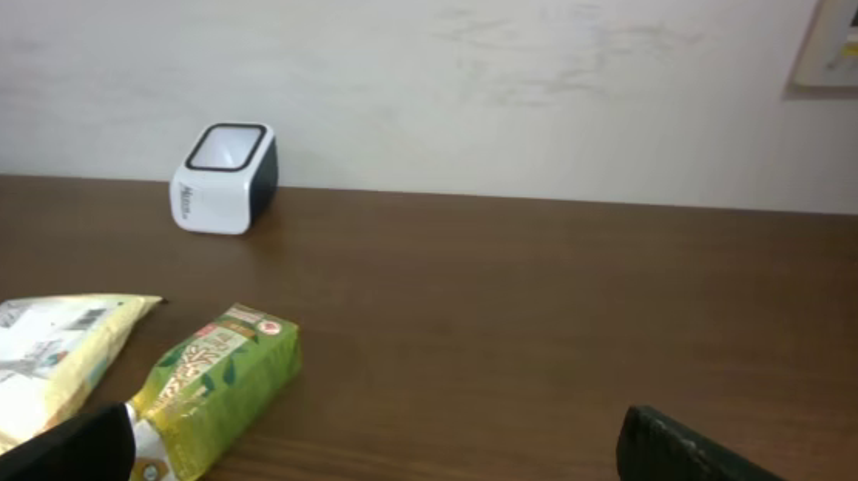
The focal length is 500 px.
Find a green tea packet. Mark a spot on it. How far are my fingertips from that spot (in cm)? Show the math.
Where the fingertips would meet: pixel (372, 428), depth ≈ 9.5 cm
Green tea packet: pixel (215, 380), depth ≈ 28.1 cm
Ahead = object depth - fingertip depth = 28.1 - 9.5 = 18.6 cm
Right of the fingertips ≈ -8.9 cm
Down from the fingertips ≈ 4.1 cm
Straight-line distance = sqrt(ahead^2 + right^2 + down^2) = sqrt(18.6^2 + (-8.9)^2 + 4.1^2) = 21.0 cm
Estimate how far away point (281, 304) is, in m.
0.43
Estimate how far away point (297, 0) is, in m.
0.55
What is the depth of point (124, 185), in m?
0.67
